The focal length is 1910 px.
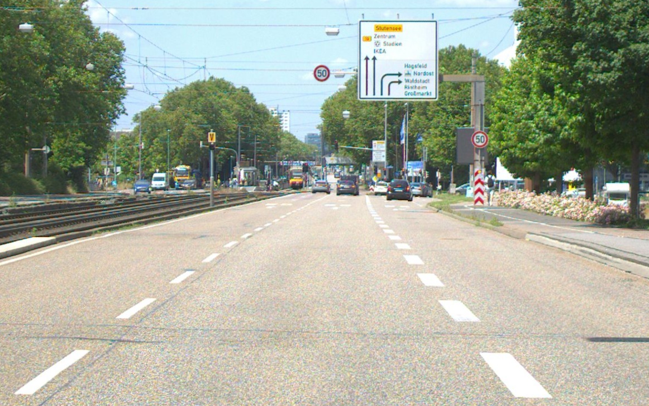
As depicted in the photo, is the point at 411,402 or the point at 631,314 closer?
the point at 411,402

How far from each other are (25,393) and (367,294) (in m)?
10.3

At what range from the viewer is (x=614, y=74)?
45279 mm

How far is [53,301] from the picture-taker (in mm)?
20882

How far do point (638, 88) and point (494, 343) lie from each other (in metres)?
33.8

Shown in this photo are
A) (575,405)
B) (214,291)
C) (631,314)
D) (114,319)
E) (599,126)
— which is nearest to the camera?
(575,405)

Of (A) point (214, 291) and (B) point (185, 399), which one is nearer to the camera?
(B) point (185, 399)

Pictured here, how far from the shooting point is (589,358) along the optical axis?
1544 cm

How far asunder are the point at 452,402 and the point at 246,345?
388 centimetres

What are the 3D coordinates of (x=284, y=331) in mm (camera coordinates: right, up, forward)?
(-367, -1167, 17548)

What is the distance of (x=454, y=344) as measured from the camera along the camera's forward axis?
16.5m

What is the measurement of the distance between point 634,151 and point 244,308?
1628 inches

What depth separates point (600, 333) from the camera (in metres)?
17.6

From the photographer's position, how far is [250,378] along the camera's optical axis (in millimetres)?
13916

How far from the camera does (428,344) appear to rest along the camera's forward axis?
653 inches

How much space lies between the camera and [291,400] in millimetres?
12701

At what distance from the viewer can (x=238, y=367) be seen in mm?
14598

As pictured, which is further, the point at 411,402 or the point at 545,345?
the point at 545,345

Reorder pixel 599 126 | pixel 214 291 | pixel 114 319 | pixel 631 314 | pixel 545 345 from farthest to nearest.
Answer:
pixel 599 126 > pixel 214 291 > pixel 631 314 > pixel 114 319 > pixel 545 345

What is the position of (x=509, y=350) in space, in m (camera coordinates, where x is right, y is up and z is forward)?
(1.53, -1.22, 15.89)

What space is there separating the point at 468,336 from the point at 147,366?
11.7 feet

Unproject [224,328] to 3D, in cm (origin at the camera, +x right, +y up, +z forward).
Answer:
(-94, -117, 1801)

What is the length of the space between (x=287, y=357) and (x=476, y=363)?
1544 millimetres
